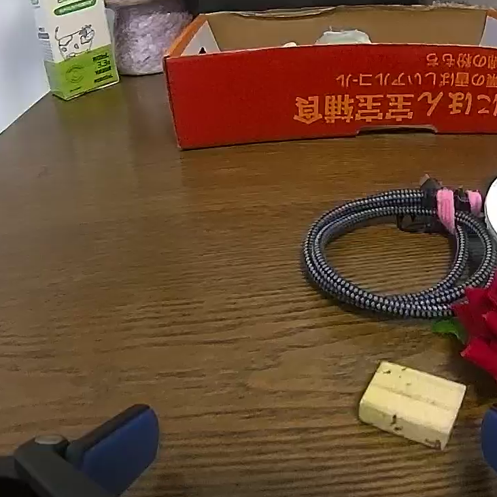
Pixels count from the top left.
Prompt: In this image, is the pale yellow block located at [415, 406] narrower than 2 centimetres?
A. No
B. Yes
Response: A.

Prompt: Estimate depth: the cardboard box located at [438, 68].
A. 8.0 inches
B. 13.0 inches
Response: B.

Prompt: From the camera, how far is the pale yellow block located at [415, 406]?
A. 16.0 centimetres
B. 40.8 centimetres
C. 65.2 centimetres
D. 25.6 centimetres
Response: A.

